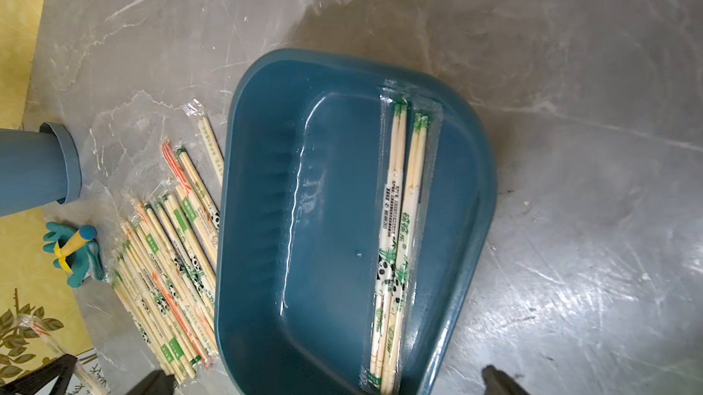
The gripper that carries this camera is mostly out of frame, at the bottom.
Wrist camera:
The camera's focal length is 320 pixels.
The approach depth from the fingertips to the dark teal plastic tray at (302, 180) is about 17.8 cm.
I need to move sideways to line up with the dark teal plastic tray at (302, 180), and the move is 1.2 cm to the left.
